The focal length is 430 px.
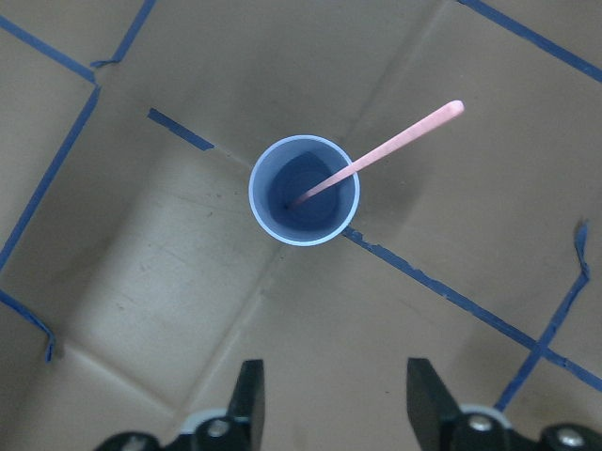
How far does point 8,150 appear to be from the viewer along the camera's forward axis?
0.44 m

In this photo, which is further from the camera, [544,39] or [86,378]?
[86,378]

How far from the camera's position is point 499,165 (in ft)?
1.30

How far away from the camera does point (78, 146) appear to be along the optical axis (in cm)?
43.1

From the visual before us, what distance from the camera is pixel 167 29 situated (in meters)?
0.42

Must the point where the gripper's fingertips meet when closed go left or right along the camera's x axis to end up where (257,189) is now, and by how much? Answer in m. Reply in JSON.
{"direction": "left", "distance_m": 0.047}

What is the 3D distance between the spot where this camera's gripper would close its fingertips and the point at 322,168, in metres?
0.25

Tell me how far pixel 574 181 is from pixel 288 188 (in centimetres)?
25.8

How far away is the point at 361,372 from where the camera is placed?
1.338 feet

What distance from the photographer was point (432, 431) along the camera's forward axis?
0.407ft

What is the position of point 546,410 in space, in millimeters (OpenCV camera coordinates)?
(219, 171, 394)

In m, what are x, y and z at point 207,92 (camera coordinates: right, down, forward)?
(-0.096, -0.126, 0.419)

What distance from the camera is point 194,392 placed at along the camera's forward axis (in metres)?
0.42

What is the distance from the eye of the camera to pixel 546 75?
39.1cm

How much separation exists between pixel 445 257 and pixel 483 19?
0.22m

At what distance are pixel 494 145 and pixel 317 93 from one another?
0.17m

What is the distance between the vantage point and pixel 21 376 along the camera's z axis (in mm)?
438

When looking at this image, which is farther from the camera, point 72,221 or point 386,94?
point 72,221

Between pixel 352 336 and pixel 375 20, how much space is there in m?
0.30

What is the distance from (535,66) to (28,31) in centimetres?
49.2

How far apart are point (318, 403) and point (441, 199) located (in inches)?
8.81

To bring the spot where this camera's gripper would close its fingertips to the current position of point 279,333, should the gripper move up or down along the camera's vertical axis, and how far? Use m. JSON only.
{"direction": "down", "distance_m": 0.045}

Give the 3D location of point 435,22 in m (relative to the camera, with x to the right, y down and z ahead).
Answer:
(0.118, -0.185, 0.400)

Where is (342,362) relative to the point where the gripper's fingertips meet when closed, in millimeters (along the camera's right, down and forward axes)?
(23, 72, 250)
